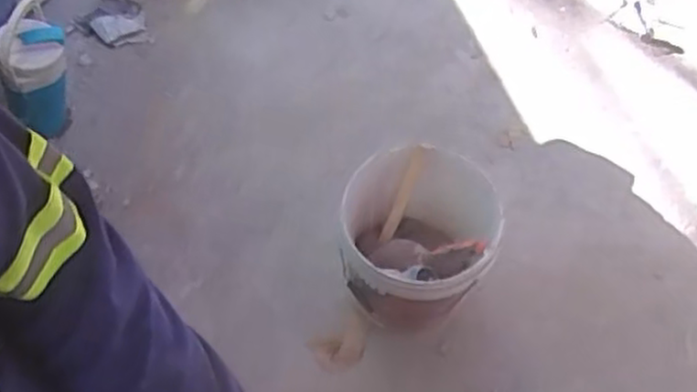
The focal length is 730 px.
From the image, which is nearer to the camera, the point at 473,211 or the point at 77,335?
the point at 77,335

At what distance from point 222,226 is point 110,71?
571 mm

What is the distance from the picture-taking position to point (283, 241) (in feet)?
5.31

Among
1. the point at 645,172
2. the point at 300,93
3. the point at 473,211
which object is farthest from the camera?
the point at 300,93

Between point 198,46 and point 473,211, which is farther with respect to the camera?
point 198,46

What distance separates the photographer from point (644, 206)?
5.623ft

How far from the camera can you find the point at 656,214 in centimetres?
169.0

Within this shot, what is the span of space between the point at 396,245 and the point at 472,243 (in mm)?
166

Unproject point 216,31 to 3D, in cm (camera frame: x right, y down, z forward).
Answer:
(-36.1, -44.8, 200.1)

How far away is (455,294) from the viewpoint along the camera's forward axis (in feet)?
4.23

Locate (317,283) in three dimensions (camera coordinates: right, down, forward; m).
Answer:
(-0.065, 0.186, 1.562)

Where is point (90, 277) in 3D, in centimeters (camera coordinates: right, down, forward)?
(-16.6, 5.3, 47.2)

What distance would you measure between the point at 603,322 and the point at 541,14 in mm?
906

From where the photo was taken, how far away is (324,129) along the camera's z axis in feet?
6.14

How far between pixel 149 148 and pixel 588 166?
106.6 centimetres

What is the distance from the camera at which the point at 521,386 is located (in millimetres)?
1496

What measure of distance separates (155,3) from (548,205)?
1197 mm

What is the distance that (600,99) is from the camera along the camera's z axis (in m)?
1.88

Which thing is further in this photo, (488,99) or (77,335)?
(488,99)

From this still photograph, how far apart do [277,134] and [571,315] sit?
82.3 centimetres

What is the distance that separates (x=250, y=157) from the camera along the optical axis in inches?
70.62

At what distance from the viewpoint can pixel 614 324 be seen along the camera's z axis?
1.57m

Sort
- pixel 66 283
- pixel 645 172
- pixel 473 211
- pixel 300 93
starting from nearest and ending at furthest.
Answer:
pixel 66 283
pixel 473 211
pixel 645 172
pixel 300 93
